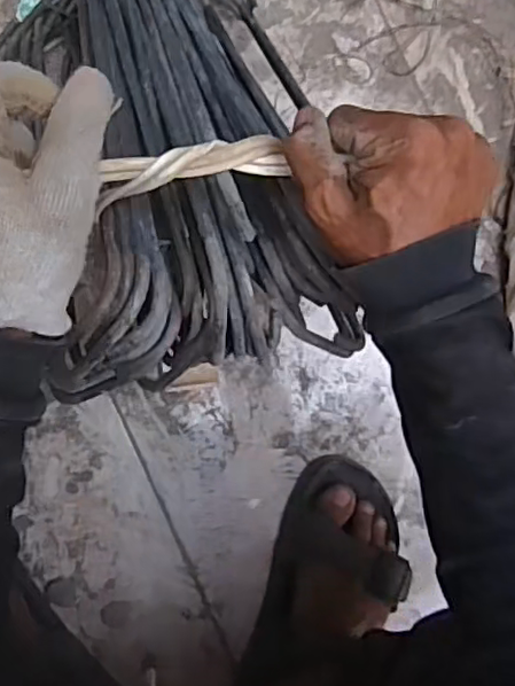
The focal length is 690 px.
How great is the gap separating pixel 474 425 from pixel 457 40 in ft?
1.639

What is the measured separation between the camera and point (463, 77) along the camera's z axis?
693mm

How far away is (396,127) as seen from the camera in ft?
1.018

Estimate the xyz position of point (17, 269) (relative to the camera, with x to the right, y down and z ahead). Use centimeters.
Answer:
(-10.0, -3.1, 27.6)

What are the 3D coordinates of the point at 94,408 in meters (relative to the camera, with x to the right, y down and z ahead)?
(-0.153, 0.060, 0.636)

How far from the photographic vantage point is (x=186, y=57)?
472mm

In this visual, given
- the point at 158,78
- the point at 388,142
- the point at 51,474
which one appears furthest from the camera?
the point at 51,474

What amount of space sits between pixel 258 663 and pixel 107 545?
0.167m

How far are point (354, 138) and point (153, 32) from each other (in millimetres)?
237

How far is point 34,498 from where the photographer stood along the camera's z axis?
0.631m

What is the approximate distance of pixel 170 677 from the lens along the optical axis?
0.660 m

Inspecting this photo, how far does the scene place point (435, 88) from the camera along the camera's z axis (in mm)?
686

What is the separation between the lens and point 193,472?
26.05 inches

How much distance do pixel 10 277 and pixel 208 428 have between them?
404 mm

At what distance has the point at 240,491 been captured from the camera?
672 millimetres

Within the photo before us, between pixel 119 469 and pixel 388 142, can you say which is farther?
pixel 119 469

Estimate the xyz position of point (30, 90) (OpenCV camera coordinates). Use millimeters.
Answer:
(-100, -111, 283)

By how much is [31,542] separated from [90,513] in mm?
58

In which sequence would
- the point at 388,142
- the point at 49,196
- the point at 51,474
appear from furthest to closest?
the point at 51,474
the point at 388,142
the point at 49,196

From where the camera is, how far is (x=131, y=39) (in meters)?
0.470

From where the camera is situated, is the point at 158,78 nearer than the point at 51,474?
Yes

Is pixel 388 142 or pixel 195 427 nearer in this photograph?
pixel 388 142

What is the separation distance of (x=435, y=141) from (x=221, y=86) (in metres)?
0.205
